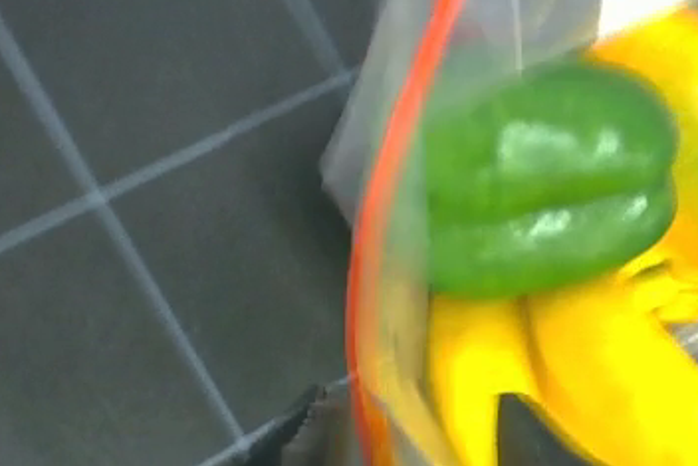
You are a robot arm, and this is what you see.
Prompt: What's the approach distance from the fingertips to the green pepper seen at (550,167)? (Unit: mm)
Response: 89

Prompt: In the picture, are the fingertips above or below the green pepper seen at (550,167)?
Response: below

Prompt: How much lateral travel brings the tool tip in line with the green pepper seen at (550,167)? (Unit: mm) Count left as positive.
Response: -36

